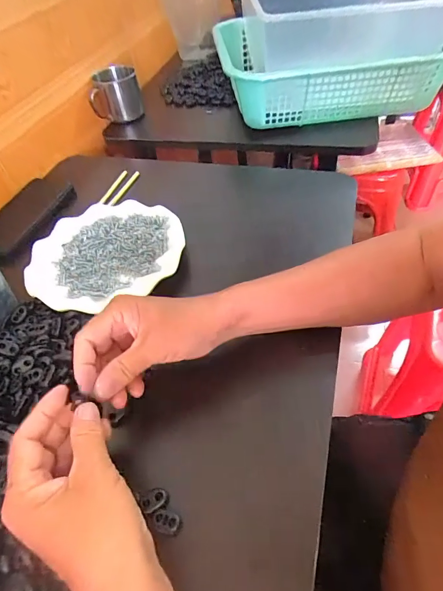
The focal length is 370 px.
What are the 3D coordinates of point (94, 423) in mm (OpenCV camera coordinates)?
(-89, 90, 261)

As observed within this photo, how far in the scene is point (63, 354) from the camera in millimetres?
357

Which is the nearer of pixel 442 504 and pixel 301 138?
pixel 442 504

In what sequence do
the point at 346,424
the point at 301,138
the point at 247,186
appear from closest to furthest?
the point at 346,424, the point at 247,186, the point at 301,138

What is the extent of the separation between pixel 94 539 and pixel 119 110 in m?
0.72

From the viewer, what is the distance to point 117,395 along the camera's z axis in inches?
11.41

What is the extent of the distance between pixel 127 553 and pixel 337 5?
3.093 ft

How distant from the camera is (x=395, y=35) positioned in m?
0.97

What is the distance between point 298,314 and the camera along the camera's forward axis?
335mm

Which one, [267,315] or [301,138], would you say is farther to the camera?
[301,138]

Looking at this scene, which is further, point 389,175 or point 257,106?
point 389,175

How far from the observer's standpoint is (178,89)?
801 mm

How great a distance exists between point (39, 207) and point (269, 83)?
42.2 cm

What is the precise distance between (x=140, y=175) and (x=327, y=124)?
331 mm

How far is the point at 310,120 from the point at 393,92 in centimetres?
13.5

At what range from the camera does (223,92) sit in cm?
75.0

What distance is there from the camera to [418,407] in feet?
2.38

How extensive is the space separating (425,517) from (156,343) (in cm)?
26.0

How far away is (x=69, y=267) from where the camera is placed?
0.45 metres

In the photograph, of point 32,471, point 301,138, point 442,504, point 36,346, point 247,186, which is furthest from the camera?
point 301,138

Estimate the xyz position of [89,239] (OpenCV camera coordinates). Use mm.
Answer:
(-166, -71, 469)

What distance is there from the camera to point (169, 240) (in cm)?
45.7

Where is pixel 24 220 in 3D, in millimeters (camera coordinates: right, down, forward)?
(-329, -125, 624)
